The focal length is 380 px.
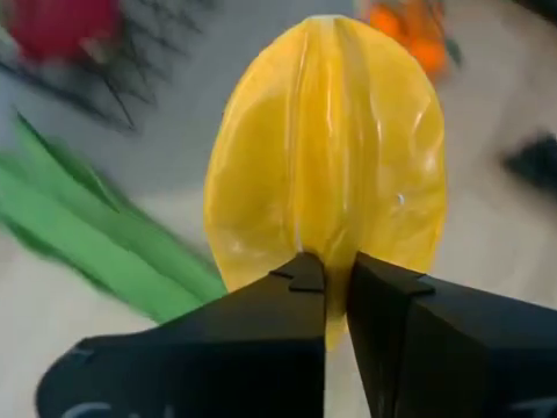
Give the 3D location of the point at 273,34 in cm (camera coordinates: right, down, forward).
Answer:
(-0.5, -17.0, 36.7)

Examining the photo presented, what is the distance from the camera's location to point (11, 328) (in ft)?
1.002

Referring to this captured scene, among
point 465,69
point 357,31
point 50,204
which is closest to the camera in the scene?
point 357,31

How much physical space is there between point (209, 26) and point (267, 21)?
0.184ft

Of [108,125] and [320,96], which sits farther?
[108,125]

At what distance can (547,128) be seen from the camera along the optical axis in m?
0.361

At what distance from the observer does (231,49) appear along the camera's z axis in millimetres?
362

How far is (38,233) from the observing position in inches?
11.33

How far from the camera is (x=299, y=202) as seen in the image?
102 millimetres

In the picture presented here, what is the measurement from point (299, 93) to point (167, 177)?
0.256 metres

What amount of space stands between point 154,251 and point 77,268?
0.207ft

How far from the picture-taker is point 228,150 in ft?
0.351

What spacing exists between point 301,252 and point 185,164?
0.848ft

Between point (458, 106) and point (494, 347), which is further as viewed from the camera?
point (458, 106)

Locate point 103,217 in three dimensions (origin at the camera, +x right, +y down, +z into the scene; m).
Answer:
(-0.129, 0.007, 0.285)

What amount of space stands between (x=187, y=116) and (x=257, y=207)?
0.264 m

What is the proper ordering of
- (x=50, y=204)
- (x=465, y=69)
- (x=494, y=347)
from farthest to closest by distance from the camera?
(x=465, y=69), (x=50, y=204), (x=494, y=347)

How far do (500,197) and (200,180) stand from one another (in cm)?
28.0

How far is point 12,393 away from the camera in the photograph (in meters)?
0.296

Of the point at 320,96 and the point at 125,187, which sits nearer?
the point at 320,96

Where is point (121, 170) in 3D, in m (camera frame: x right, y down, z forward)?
(-0.136, -0.034, 0.334)

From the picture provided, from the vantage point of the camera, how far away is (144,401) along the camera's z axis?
37 mm

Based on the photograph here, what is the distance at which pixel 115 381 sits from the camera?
0.120 feet
